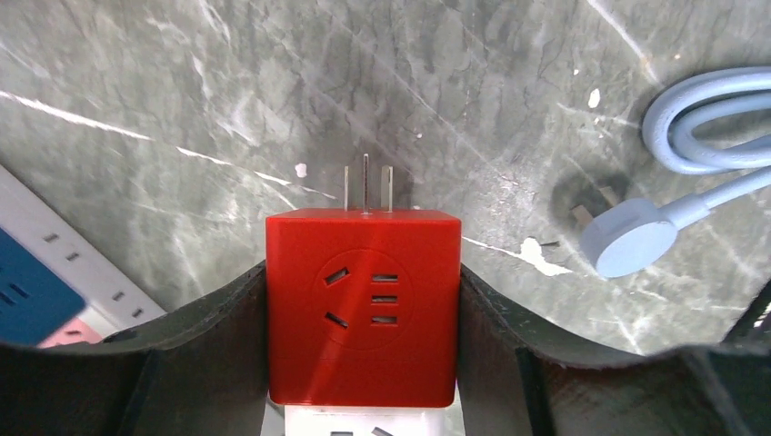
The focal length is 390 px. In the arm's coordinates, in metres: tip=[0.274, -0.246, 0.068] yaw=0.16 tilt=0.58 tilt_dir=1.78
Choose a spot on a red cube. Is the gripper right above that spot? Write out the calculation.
Red cube: pixel (364, 345)
Spot straight below the gripper: (368, 266)
Gap right in the image: about 0.002 m
Gap up in the image: about -0.005 m
Image right, in the arm's axes = (cos(yaw), sin(yaw)) = (cos(0.16), sin(0.16)) = (0.987, 0.159)
Image up, in the arm's axes = (-sin(yaw), cos(yaw)) = (-0.159, 0.987)
Move = gap right * image right + gap up * image up = 0.002 * (0.987, 0.159) + (-0.005) * (-0.159, 0.987) = (0.003, -0.005) m
Target = tip + move = (0.274, -0.246) + (0.003, -0.005) = (0.277, -0.251) m
Length of the move = sqrt(0.003^2 + (-0.005)^2) = 0.006 m
Lined up (within 0.02 m)? 0.006 < 0.02, so yes
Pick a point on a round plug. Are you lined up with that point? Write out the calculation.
Round plug: pixel (627, 238)
Spot straight below the gripper: (368, 266)
Gap right in the image: about 0.108 m
Gap up in the image: about 0.006 m
Image right, in the arm's axes = (cos(yaw), sin(yaw)) = (cos(0.16), sin(0.16)) = (0.987, 0.159)
Image up, in the arm's axes = (-sin(yaw), cos(yaw)) = (-0.159, 0.987)
Move = gap right * image right + gap up * image up = 0.108 * (0.987, 0.159) + 0.006 * (-0.159, 0.987) = (0.106, 0.023) m
Target = tip + move = (0.274, -0.246) + (0.106, 0.023) = (0.380, -0.223) m
Length of the move = sqrt(0.106^2 + 0.023^2) = 0.108 m
Lined up (within 0.02 m)? 0.108 >= 0.02, so no
